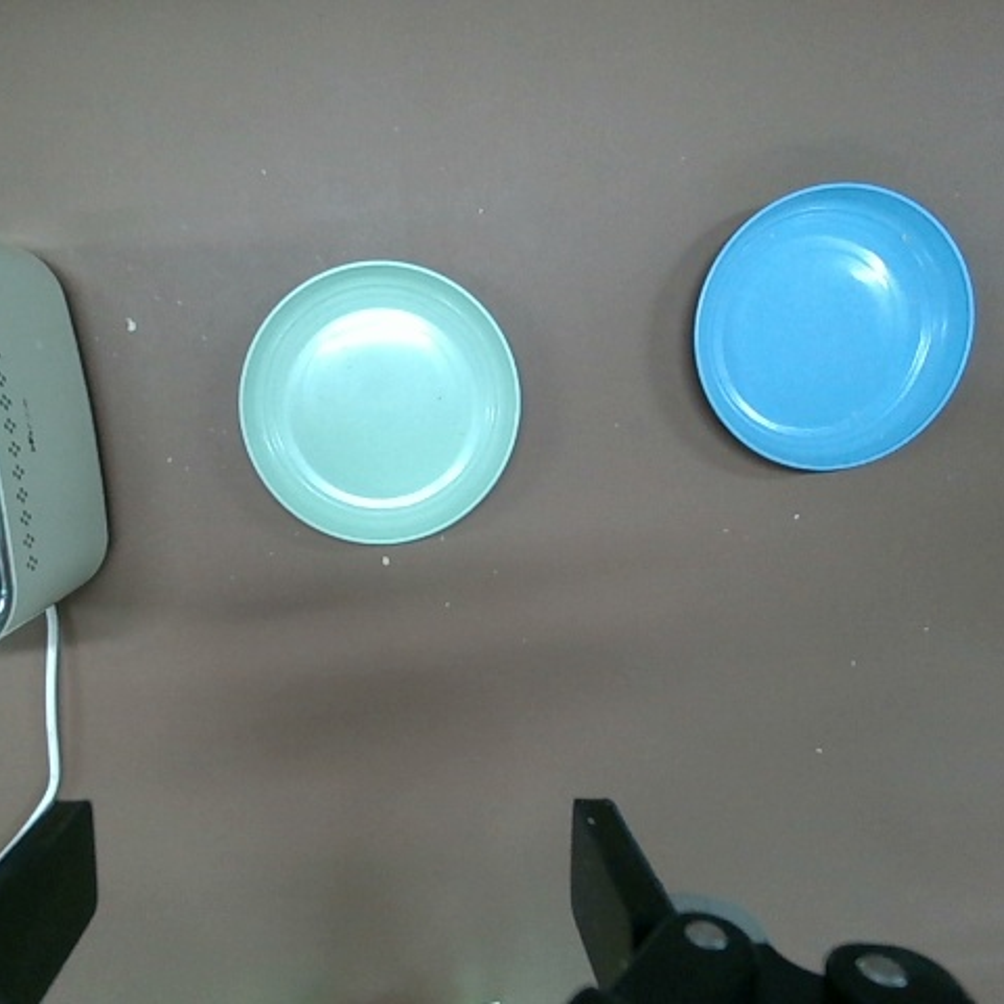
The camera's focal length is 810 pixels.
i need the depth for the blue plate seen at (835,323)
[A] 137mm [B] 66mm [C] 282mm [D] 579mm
D
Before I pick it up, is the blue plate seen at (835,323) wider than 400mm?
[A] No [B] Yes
A
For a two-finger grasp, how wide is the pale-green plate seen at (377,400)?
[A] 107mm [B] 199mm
B
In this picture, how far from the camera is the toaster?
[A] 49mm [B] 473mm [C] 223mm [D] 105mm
B
